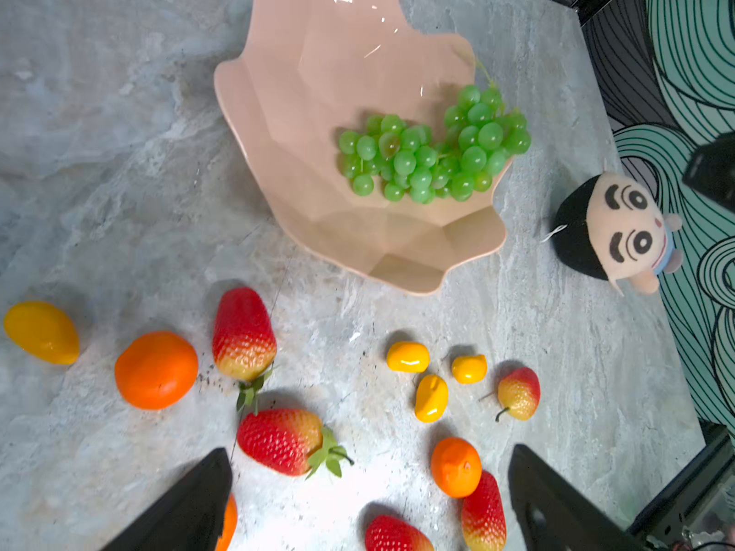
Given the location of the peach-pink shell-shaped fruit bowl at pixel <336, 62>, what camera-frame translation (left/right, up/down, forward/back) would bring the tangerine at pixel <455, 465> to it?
left: 0.100 metres, up: 0.325 metres, forward: 0.024 metres
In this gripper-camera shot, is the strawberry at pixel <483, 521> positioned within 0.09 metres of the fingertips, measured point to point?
no
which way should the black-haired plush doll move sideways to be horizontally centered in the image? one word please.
left
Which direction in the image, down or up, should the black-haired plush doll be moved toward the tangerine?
down
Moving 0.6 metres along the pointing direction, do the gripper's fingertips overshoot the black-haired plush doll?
yes
